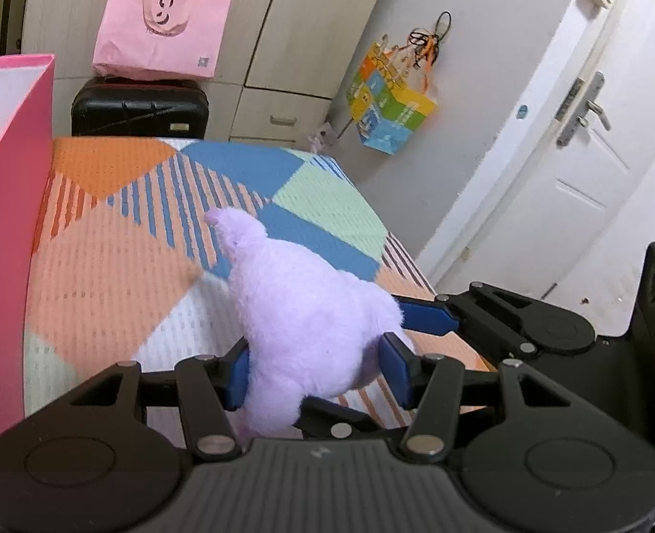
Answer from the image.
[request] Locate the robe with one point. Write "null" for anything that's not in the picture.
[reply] null
[request] Give the pixel coordinates of a patchwork bed cover. Write "null" for anything that's not in the picture.
[reply] x=123, y=259
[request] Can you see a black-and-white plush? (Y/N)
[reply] N
[request] Estimate the camera's range to the white door @ x=577, y=178. In centimetres, please. No need to be exact. Digits only. Write "null" for anything that's not in the picture.
[reply] 84
[request] Locate a purple plush toy with one point. Write "null" for anything that's not in the picture.
[reply] x=310, y=317
[request] For this image, determine the depth of pixel x=285, y=61. In centimetres, please. No need to be exact. Digits only.
[reply] 99
[request] dist pixel x=288, y=130 to pixel x=519, y=289? In centimetres, please. No need to be exact. Digits only.
[reply] 106
